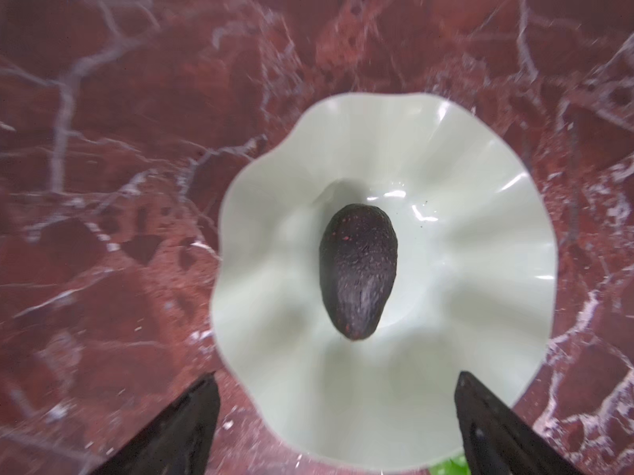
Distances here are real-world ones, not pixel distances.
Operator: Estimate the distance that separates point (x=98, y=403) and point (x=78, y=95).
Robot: Roughly 220 millimeters
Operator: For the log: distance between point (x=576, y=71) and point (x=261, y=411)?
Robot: Roughly 387 millimeters
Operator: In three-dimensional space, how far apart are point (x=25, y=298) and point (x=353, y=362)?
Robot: Roughly 251 millimeters
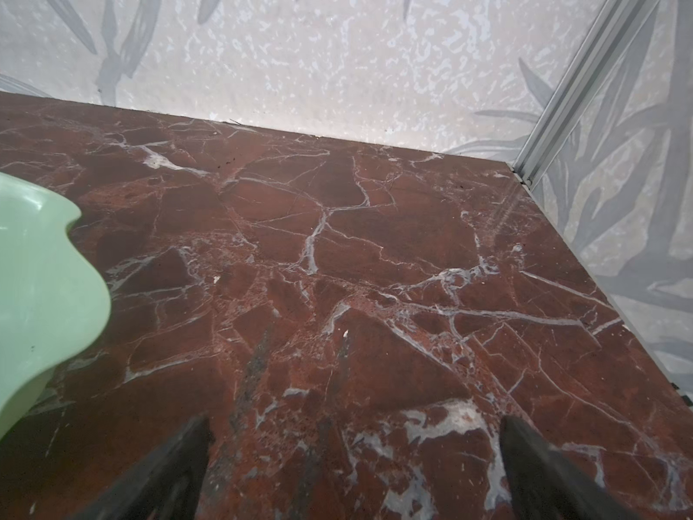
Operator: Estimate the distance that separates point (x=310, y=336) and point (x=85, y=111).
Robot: Roughly 376 millimeters
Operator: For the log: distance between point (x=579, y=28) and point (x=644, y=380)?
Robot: Roughly 386 millimeters
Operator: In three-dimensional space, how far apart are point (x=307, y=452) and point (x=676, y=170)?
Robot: Roughly 412 millimeters
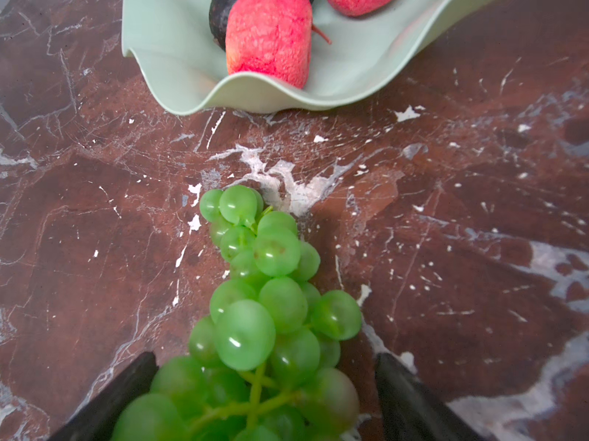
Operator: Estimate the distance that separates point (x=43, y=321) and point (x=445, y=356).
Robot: Roughly 246 millimeters
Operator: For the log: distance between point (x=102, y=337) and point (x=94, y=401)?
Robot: Roughly 107 millimeters
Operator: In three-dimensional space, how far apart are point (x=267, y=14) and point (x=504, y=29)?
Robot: Roughly 135 millimeters
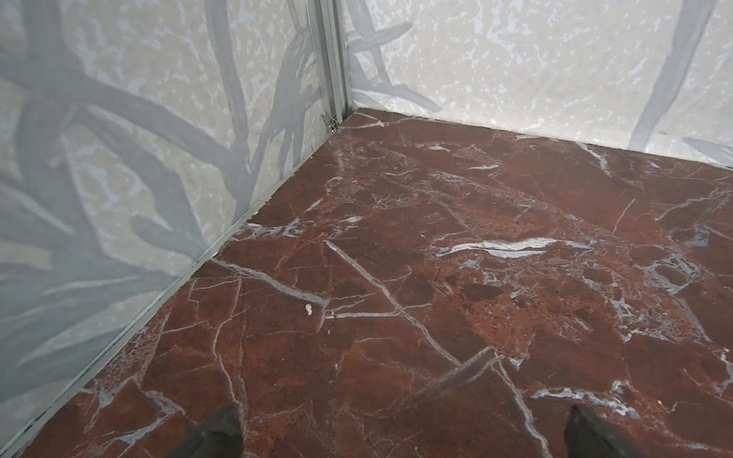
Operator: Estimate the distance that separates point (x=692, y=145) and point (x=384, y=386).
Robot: Roughly 428 millimeters
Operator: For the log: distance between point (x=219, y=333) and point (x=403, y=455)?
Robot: Roughly 136 millimeters
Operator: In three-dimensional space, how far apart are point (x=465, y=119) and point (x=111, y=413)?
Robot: Roughly 433 millimeters
